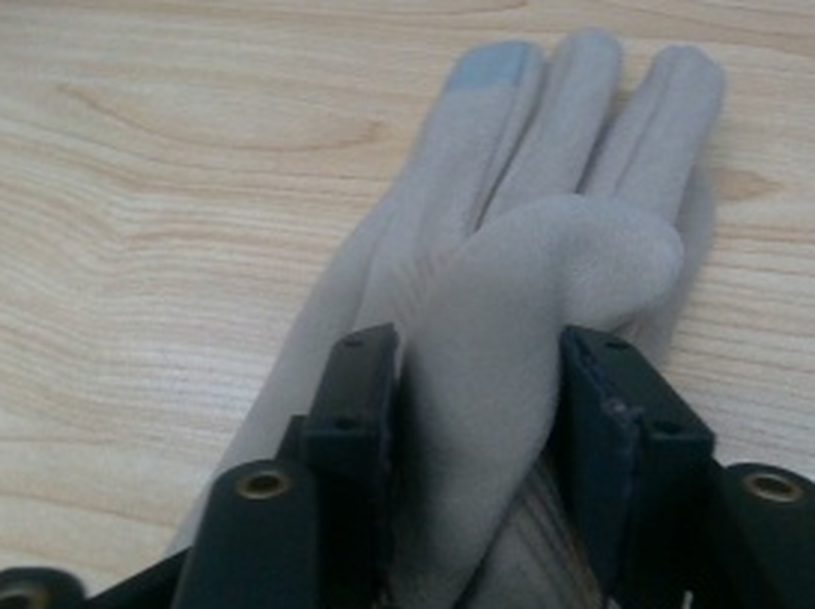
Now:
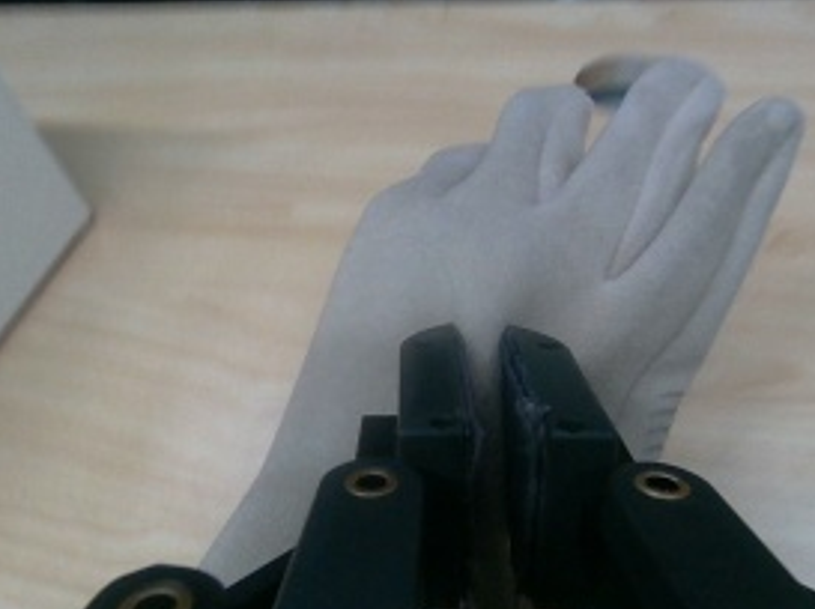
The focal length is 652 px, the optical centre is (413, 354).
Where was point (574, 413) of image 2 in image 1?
on the gripper
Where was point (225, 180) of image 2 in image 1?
out of view
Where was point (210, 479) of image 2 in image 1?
[44, 322]
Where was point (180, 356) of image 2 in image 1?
[31, 158]
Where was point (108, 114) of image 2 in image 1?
out of view
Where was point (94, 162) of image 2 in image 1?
out of view
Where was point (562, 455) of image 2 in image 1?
on the gripper
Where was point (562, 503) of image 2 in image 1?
on the gripper
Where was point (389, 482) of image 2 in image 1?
on the gripper
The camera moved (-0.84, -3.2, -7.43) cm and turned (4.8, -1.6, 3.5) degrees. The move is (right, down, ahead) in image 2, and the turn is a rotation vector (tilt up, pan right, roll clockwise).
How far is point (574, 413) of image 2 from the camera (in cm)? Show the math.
In image 1: it moves with the camera, so can't triangulate
Estimated depth ≈ 7.7 cm
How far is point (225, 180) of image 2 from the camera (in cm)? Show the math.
In image 1: out of view, so can't triangulate
Estimated depth ≈ 31.4 cm
